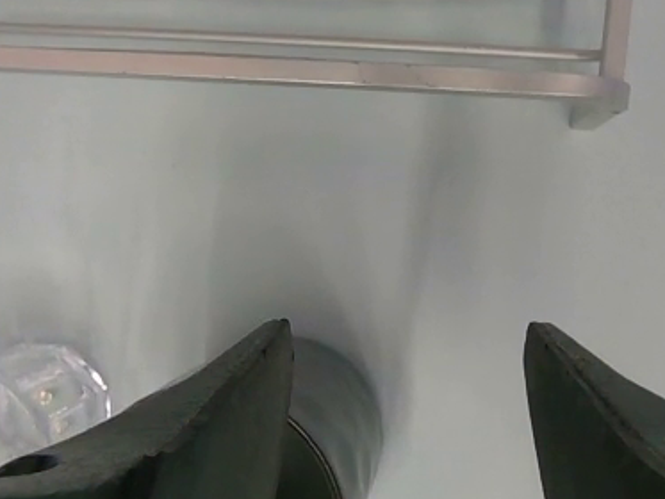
- Which horizontal direction does the dark grey mug take toward the dish rack at pixel [485, 72] in this image, right or left?
- Right
- Where is the dish rack at pixel [485, 72] vertically in the frame compared to the dark grey mug, up or down?
- Up
- Moving the gripper 10 cm ahead, are its fingertips carried past the dish rack at pixel [485, 72]?
- Yep
